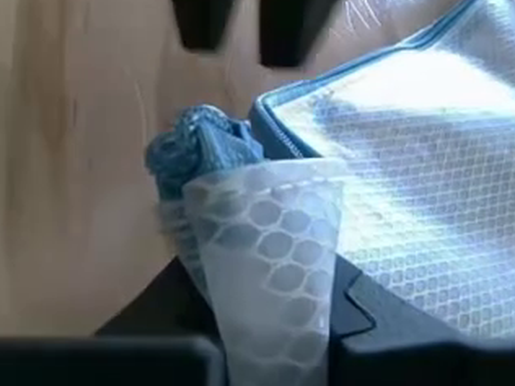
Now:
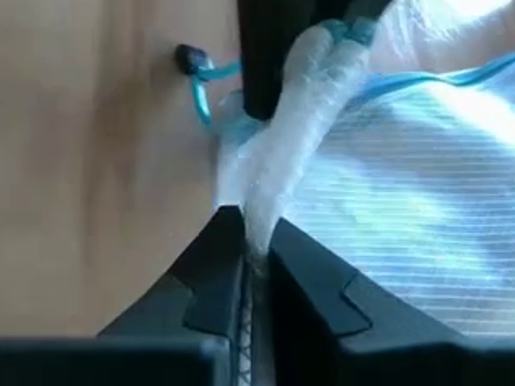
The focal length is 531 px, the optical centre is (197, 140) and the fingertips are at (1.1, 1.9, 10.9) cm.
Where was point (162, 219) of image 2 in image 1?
[102, 195]
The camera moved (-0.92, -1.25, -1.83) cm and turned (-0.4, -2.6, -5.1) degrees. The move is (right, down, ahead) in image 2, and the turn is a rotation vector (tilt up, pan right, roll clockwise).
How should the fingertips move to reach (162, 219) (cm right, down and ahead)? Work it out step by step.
Same point in image 1: (102, 195)
Lens distortion: small
With the camera's turn undone = (102, 195) rotated by (0.4, 2.6, 5.1) degrees = (122, 183)
Shift in x = 122 - 162 = -40 px
Pixels from centre = 122 - 197 = -75 px
Depth = (focal length * move right - pixels from centre * move ahead) / shift = (531 * (-0.92) - (-75) * (-1.83)) / (-40) = (-488.52 - 137.25) / (-40) = -625.77 / (-40) = 15.6 cm
Right of the camera = (x - centre x) * depth / focal length = (162 - 197) * 15.6 / 531 = -1.0 cm
Down from the camera = (y - centre y) * depth / focal length = (219 - 140) * 15.6 / 531 = 2.3 cm
From the fingertips = (right, down, depth) - fingertips = (-1.0, 2.3, 15.6) - (1.1, 1.9, 10.9) = (-2.1, 0.4, 4.7) cm
Between the fingers? no
